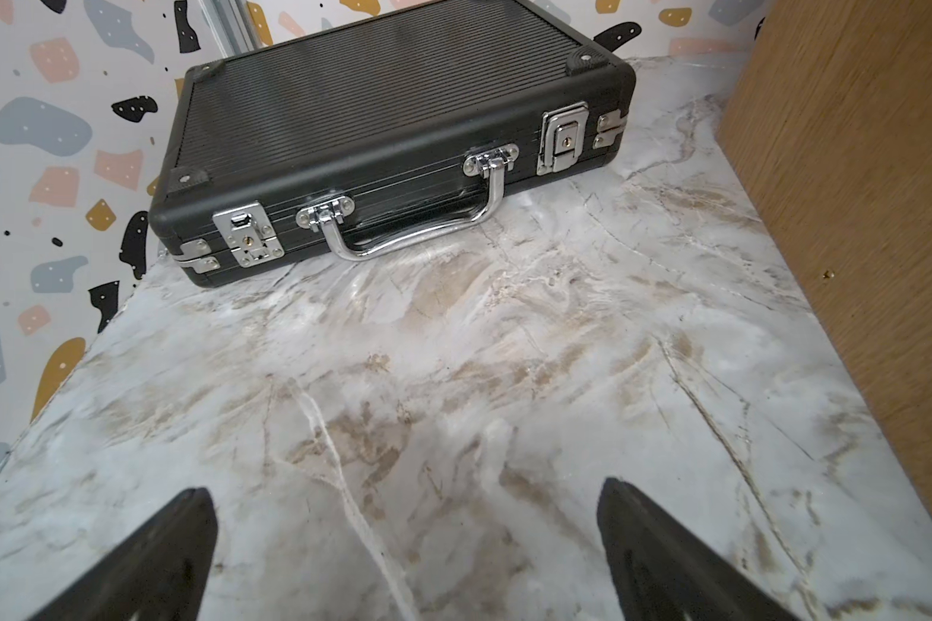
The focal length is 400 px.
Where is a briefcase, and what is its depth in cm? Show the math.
Location: (357, 139)
Opposite edges: (152, 200), (627, 65)
Span in the image = sqrt((627 - 152)^2 + (200 - 65)^2) = 494 px
Physical span ≈ 28.3 cm
Depth = focal length * physical span / span in the image = 400 * 28.3 / 494 = 22.9 cm
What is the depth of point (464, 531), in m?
0.159
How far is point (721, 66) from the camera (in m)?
0.332
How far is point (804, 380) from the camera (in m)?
0.173
